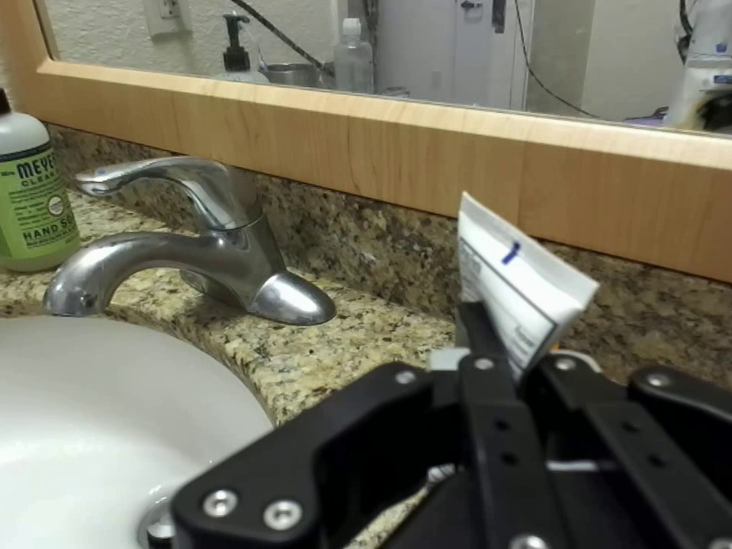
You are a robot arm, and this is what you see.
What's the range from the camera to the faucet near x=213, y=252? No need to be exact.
~16 inches.
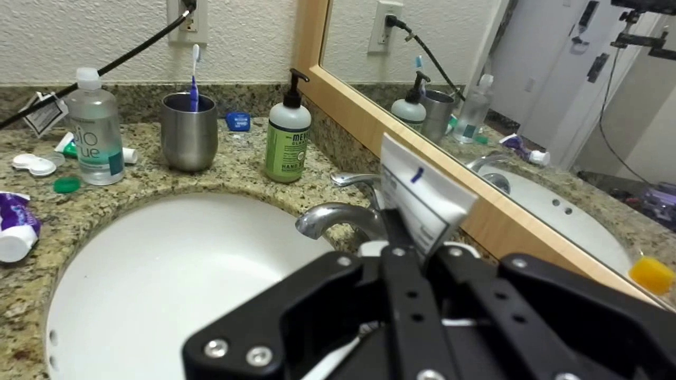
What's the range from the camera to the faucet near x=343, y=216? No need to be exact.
~19 inches.
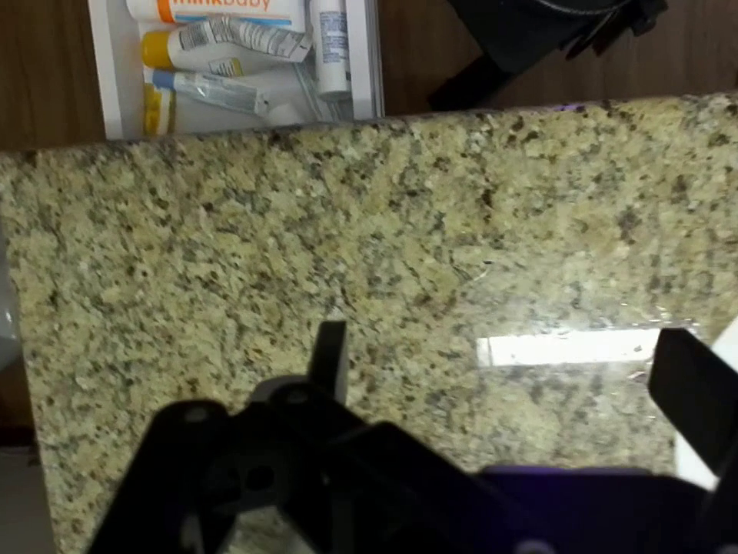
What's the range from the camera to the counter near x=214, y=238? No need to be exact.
~18 inches.
